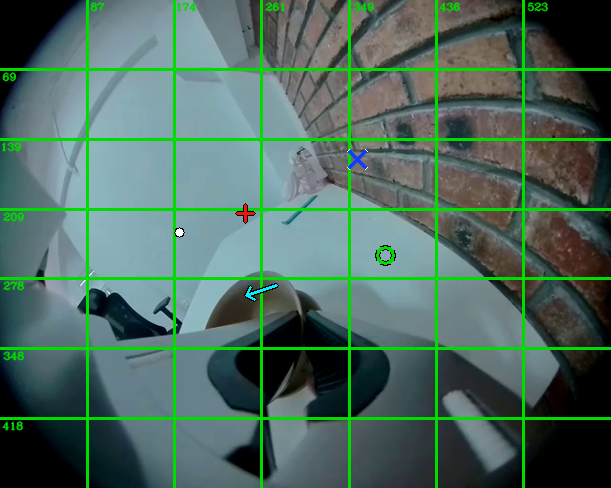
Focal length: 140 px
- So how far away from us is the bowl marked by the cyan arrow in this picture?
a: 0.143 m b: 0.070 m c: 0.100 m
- a
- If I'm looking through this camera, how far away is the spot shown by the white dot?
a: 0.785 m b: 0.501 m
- a
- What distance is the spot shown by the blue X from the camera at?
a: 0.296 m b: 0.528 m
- a
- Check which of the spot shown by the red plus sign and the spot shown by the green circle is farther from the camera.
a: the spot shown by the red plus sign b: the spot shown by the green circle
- a
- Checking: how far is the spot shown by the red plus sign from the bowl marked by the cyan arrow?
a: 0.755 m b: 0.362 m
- a
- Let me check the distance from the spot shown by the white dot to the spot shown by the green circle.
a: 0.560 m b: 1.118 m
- b
